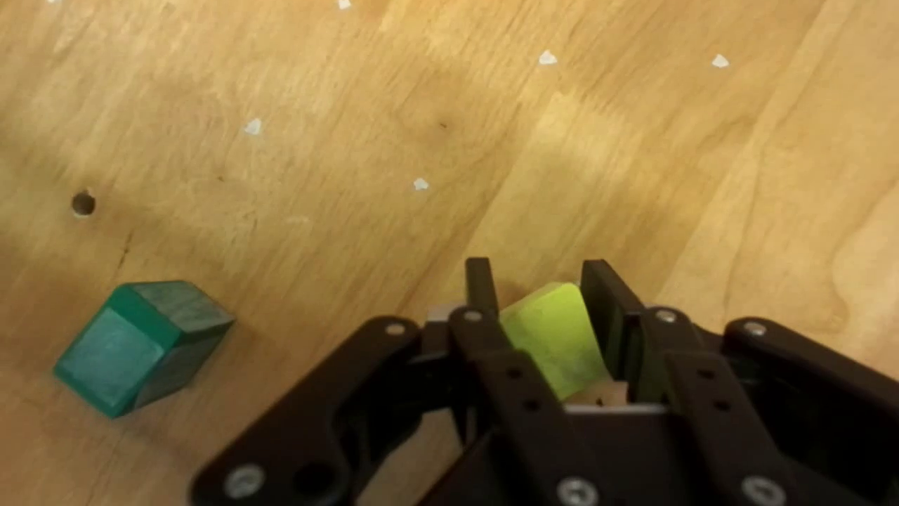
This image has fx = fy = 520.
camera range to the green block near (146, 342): 7in
